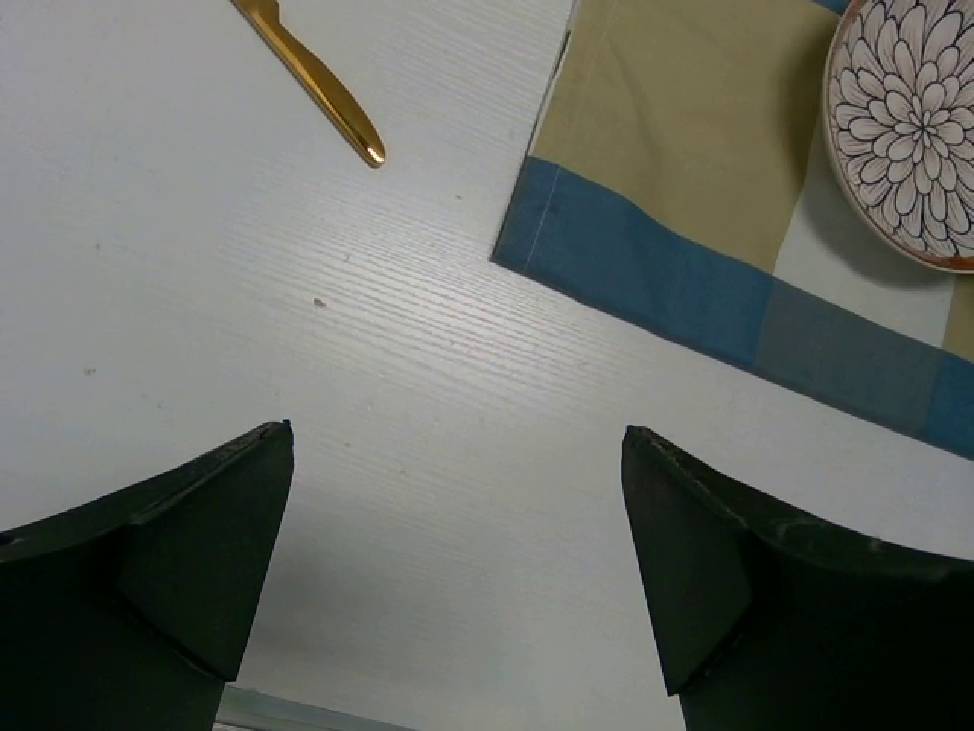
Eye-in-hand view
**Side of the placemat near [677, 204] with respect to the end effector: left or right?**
Right, as far as I can tell.

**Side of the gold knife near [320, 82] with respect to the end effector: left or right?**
Left, as far as I can tell.

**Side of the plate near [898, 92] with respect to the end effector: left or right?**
Right, as far as I can tell.

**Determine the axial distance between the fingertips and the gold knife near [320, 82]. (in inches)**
10.0 inches in the pointing direction.

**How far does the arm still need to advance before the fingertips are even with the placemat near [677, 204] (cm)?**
The placemat near [677, 204] is 23.7 centimetres ahead.

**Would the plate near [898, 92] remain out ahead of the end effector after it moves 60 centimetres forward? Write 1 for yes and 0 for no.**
0

